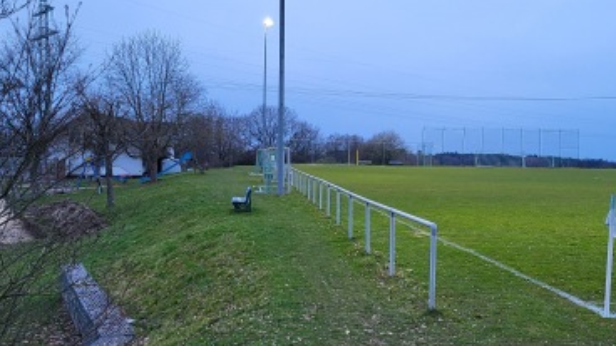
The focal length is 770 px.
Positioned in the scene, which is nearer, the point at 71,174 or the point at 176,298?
the point at 71,174

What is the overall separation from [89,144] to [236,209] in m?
17.6

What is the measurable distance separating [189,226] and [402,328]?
44.8 ft

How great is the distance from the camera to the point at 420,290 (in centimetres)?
1061

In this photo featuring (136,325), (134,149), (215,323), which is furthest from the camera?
(134,149)

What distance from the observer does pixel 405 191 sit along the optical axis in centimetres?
3411

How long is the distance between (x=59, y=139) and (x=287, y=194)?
2469cm

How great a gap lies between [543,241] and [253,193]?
1622 cm

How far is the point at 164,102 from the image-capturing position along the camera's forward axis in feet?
165

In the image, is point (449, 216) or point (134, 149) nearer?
point (449, 216)

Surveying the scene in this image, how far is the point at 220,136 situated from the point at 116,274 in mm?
58672

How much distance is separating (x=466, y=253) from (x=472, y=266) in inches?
65.8

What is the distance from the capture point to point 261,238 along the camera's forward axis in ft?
53.1

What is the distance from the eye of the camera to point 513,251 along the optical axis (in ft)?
48.2

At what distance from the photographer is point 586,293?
34.6 feet

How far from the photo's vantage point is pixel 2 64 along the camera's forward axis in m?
4.01

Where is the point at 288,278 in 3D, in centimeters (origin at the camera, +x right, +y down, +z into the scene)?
(-29, 162, 1176)

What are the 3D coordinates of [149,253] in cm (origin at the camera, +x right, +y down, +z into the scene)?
(-365, 188, 1818)

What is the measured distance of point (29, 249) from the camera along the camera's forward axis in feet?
13.2

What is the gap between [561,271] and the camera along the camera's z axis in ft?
40.5

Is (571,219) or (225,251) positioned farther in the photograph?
(571,219)

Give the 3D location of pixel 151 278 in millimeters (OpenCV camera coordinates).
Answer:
(-3102, 2112, 15593)

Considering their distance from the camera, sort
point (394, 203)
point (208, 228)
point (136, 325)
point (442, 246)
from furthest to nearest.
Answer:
1. point (394, 203)
2. point (208, 228)
3. point (442, 246)
4. point (136, 325)
